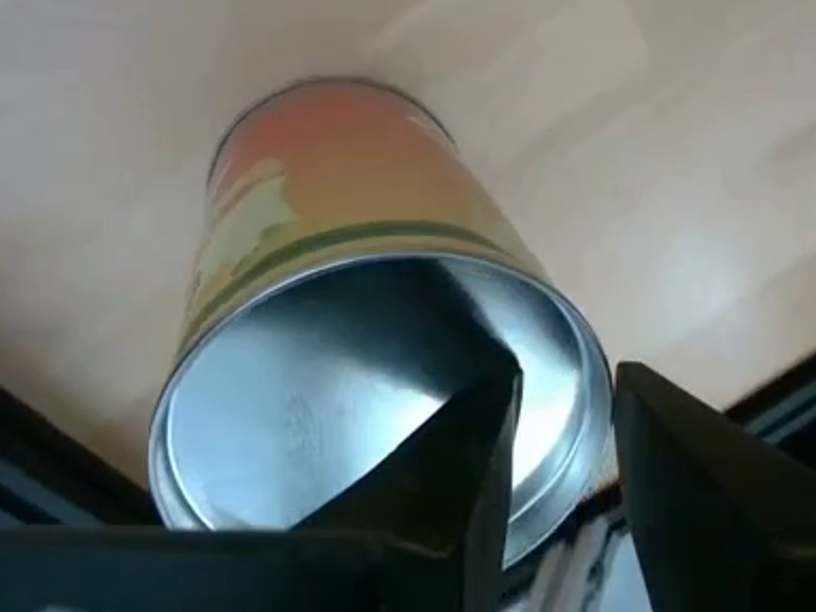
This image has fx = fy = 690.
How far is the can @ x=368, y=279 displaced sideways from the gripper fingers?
Left by 2.8 cm.

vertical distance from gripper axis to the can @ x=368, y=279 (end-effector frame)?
Up by 2.0 cm.

